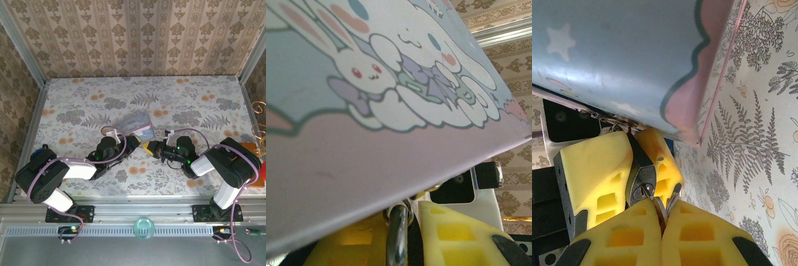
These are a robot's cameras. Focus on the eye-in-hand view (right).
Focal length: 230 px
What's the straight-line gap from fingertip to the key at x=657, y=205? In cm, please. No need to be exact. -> about 1cm
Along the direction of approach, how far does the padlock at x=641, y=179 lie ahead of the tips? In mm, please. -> about 16mm
